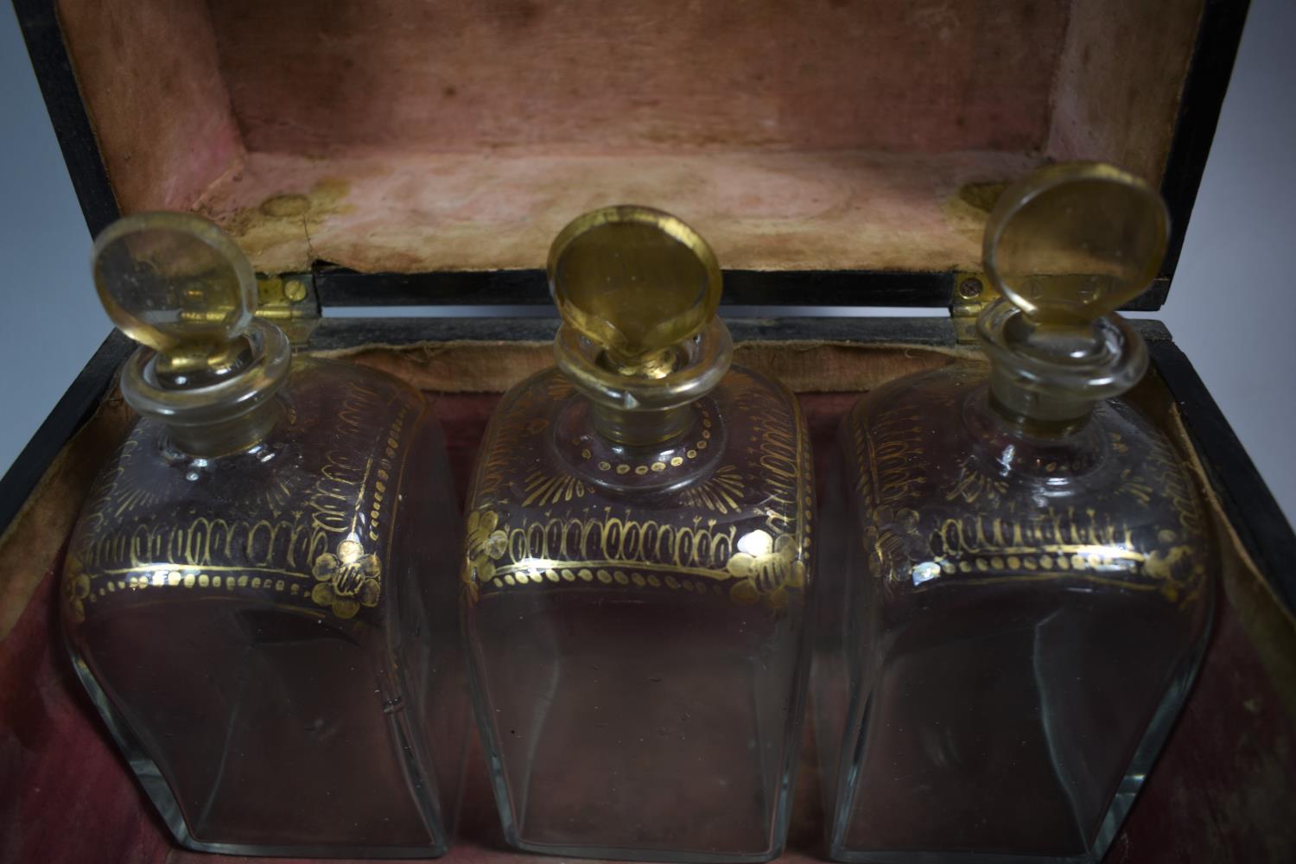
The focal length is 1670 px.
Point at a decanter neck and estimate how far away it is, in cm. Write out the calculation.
Pixel: (644, 386)
Opposite edges: (580, 390), (723, 376)
Span in pixels = √((723 - 580)² + (390 - 376)²) = 144 px
Real span ≈ 3.2 cm
Distance from the camera = focal length · real span / span in pixels = 1670 · 3.2 / 144 = 37.1 cm
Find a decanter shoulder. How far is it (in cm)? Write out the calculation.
Pixel: (1018, 496)
Opposite edges: (844, 460), (1210, 535)
Span in pixels = √((1210 - 844)² + (535 - 460)²) = 374 px
Real span ≈ 8.7 cm
Distance from the camera = focal length · real span / span in pixels = 1670 · 8.7 / 374 = 38.8 cm
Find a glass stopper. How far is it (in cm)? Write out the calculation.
Pixel: (1075, 243)
Opposite edges: (987, 271), (1166, 212)
Span in pixels = √((1166 - 987)² + (271 - 212)²) = 188 px
Real span ≈ 4.1 cm
Distance from the camera = focal length · real span / span in pixels = 1670 · 4.1 / 188 = 36.4 cm
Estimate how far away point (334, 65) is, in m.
0.513
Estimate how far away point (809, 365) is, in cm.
47.4
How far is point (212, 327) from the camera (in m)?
0.376
